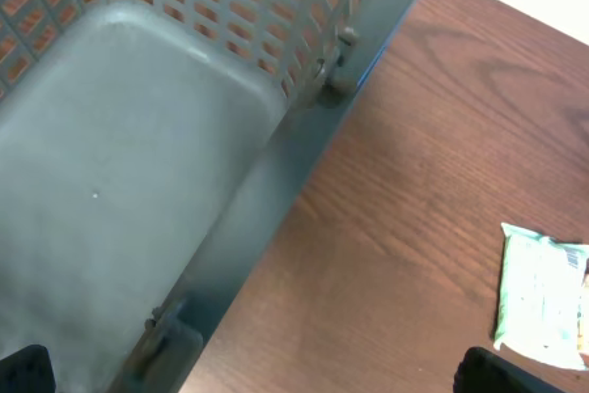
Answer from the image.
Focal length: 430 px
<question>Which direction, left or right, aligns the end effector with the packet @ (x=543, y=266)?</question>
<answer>right</answer>
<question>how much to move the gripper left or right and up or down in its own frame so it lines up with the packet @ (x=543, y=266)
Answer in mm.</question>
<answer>right: 295 and down: 157</answer>
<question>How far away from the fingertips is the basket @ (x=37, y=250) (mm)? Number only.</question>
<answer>351</answer>
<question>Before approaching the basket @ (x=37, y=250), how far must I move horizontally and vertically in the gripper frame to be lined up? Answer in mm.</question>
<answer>left: 196 and down: 124</answer>
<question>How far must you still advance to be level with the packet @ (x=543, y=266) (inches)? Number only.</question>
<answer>11.4</answer>
